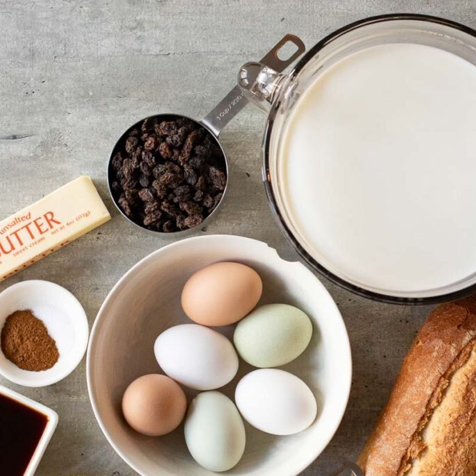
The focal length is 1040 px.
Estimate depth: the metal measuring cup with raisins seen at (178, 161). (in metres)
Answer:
0.726
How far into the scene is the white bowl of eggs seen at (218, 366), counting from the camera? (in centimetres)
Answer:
70.1
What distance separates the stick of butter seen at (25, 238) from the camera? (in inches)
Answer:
29.2
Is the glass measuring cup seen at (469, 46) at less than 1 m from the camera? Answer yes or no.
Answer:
yes
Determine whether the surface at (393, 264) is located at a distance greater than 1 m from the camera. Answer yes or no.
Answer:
no
